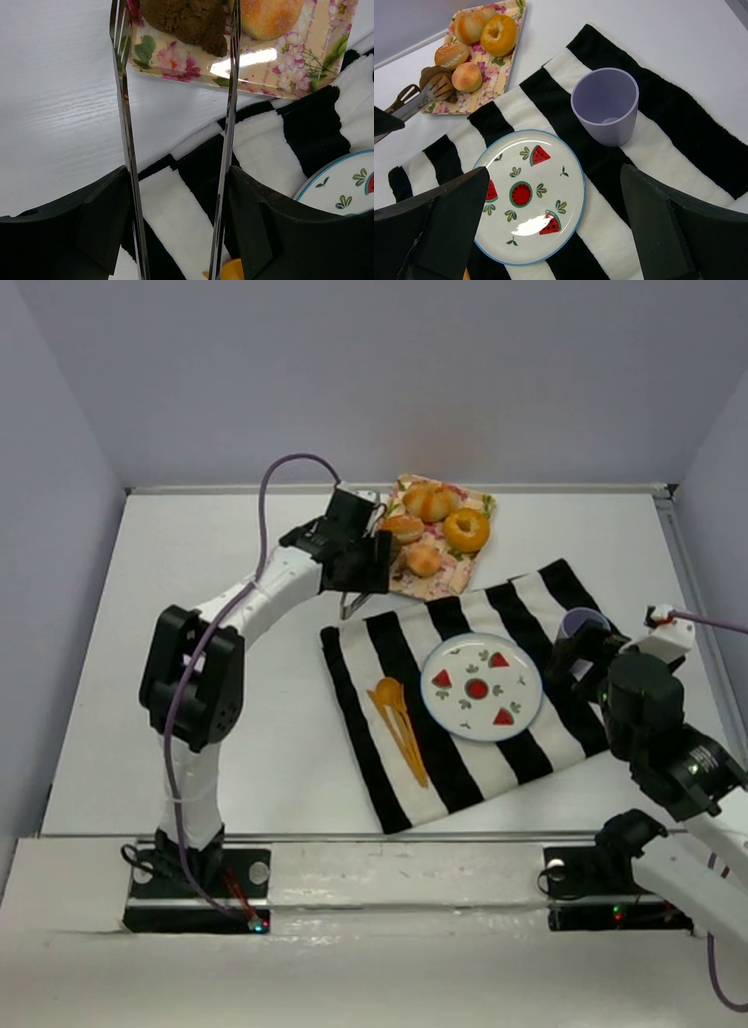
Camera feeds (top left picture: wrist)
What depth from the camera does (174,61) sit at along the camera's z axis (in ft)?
0.708

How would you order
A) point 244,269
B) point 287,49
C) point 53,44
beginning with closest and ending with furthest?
point 244,269 → point 53,44 → point 287,49

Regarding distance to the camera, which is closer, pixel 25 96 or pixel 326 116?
pixel 25 96

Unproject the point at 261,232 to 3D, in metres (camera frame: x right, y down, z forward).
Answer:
(0.025, 0.031, 0.079)

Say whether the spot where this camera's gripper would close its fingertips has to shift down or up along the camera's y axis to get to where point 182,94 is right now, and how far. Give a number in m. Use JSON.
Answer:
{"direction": "up", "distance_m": 0.064}

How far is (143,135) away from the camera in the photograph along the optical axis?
0.229 m

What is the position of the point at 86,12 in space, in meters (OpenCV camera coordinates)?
(-0.091, -0.116, 0.200)

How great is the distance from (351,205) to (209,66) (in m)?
0.234

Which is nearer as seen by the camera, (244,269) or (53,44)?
(244,269)

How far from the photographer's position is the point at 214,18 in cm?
17.9

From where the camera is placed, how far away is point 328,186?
0.259m

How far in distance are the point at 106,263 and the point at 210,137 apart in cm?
15.1

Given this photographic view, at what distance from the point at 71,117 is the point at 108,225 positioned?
14.9 cm

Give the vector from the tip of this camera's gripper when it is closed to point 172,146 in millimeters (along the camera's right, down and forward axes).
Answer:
(-10, -13, 86)

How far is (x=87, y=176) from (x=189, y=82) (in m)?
0.139

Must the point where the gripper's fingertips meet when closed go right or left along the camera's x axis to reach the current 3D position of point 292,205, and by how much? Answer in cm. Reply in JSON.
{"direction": "right", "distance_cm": 4.2}

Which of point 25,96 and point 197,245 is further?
point 197,245

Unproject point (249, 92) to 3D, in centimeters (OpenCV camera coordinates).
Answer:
(5.8, -4.8, 22.0)

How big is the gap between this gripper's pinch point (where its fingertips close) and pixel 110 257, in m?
0.065

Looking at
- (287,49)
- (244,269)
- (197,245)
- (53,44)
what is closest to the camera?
(244,269)

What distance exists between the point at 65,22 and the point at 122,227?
185 millimetres

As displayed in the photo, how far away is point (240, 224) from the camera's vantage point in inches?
4.35

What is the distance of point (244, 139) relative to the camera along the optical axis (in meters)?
0.229

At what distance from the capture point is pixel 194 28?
176mm

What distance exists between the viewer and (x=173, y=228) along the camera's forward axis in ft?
0.806

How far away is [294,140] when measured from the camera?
0.245 meters

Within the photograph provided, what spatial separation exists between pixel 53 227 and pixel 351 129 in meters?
0.291
